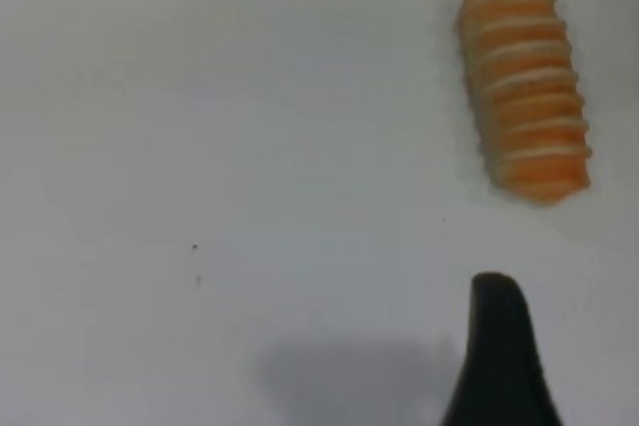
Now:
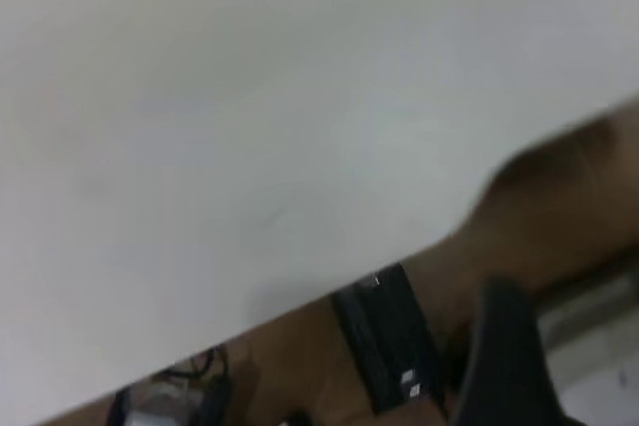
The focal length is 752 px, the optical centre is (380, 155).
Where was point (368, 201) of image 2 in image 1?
out of view
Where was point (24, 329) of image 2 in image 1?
out of view
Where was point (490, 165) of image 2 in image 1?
out of view
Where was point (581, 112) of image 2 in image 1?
out of view
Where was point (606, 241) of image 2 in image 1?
out of view
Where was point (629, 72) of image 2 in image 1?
out of view
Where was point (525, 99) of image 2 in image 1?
out of view
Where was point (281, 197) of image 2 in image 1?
out of view
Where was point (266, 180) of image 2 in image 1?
out of view
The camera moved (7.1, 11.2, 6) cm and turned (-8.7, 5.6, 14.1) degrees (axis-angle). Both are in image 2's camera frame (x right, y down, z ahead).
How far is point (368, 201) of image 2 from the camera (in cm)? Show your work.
Match in image 1: out of view, so can't triangulate
Depth ≈ 38.8 cm
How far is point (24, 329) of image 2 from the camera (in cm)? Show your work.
Match in image 1: out of view, so can't triangulate
Depth ≈ 37.4 cm
